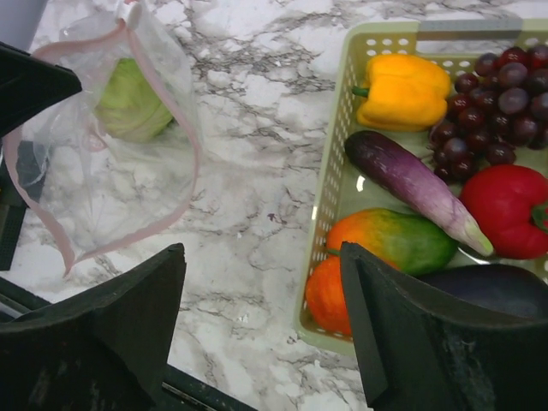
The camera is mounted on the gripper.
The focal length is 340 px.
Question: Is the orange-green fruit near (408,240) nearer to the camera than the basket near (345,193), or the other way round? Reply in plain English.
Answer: Of the basket near (345,193) and the orange-green fruit near (408,240), the lower depth value goes to the orange-green fruit.

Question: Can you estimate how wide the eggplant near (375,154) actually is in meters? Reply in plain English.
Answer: The true width of the eggplant near (375,154) is 0.034 metres.

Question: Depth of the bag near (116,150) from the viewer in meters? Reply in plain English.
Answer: The distance from the camera to the bag near (116,150) is 0.482 metres.

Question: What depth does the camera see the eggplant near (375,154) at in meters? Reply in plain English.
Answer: The z-distance from the camera to the eggplant near (375,154) is 0.322 metres.

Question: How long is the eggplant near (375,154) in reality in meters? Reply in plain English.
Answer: Measured along its longest side, the eggplant near (375,154) is about 0.150 metres.

